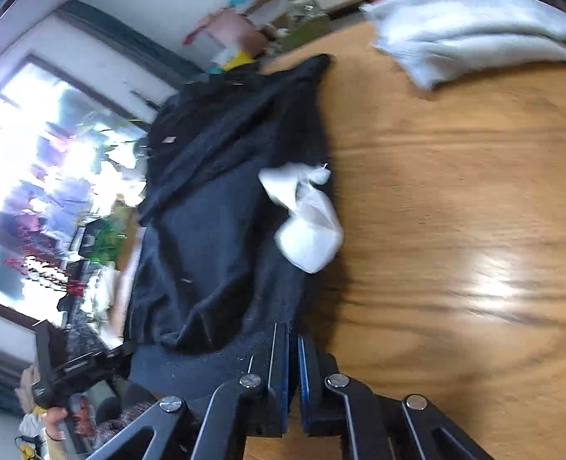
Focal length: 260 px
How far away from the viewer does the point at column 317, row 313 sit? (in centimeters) 17.3 centimeters
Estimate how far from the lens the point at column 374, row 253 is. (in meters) 0.168 meters
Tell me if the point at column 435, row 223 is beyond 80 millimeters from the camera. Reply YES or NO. YES
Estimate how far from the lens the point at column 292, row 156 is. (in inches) 9.5 inches
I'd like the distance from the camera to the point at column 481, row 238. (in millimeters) 124 millimeters
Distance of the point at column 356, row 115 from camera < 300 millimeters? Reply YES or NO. YES
